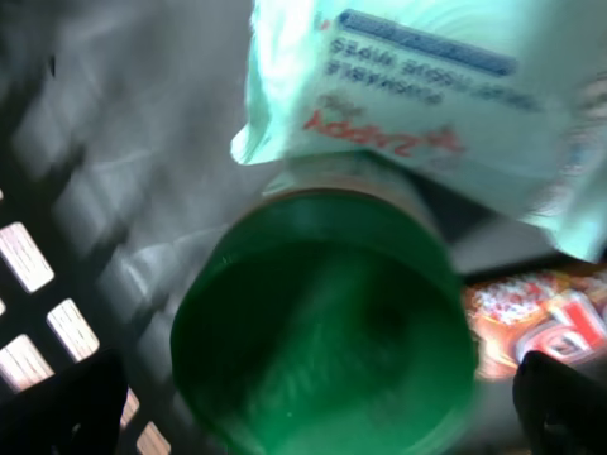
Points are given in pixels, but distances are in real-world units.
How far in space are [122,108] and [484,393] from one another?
0.19 m

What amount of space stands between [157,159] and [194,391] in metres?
0.10

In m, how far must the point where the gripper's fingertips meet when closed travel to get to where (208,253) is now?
0.09

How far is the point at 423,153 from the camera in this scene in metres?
0.12

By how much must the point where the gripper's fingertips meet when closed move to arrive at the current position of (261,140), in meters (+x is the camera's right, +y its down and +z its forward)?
(-0.015, -0.061, 0.032)

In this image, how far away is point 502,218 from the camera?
15.3cm

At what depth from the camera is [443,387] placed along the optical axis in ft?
0.27

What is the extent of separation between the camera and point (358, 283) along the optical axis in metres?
0.08

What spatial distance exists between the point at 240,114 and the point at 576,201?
4.59 inches

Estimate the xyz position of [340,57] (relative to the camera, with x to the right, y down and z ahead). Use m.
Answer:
(0.011, -0.048, 0.116)

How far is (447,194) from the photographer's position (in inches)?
6.04

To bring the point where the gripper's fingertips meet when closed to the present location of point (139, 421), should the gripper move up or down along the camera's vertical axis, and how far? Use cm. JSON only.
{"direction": "down", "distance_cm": 5.3}

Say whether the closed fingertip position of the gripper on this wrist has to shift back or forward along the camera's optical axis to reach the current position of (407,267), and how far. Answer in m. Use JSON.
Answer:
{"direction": "back", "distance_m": 0.020}

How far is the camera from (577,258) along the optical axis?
0.15 m

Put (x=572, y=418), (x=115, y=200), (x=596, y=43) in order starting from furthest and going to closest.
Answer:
(x=115, y=200)
(x=596, y=43)
(x=572, y=418)

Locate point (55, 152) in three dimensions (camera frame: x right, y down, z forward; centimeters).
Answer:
(-9.8, -3.0, 16.4)

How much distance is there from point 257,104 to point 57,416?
0.09 metres

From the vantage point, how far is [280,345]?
8.1cm

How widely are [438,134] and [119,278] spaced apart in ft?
0.48

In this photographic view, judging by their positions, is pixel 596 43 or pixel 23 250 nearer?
pixel 596 43

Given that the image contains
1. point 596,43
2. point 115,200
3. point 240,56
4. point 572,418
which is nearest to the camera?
point 572,418

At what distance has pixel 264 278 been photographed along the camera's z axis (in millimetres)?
79

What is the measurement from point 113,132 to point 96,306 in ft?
0.25

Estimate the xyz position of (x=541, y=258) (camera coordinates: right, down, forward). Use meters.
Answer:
(0.093, 0.012, 0.157)

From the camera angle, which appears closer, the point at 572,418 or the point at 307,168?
the point at 572,418

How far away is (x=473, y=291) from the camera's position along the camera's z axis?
15.7 centimetres
